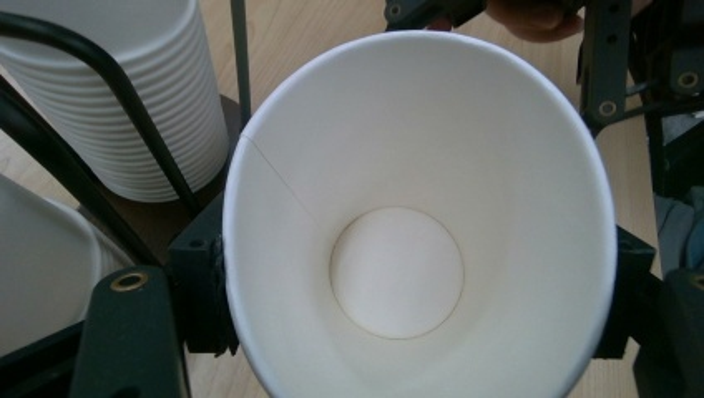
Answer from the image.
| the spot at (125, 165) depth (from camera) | 0.170 metres |
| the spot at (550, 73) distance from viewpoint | 0.328 metres |
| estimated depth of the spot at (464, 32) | 0.337 metres |
